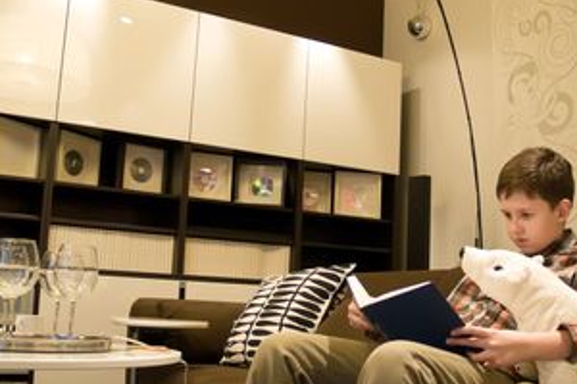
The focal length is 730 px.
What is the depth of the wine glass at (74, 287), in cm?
150.6
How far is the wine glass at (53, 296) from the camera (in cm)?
150.2
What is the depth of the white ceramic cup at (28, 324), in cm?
164.9
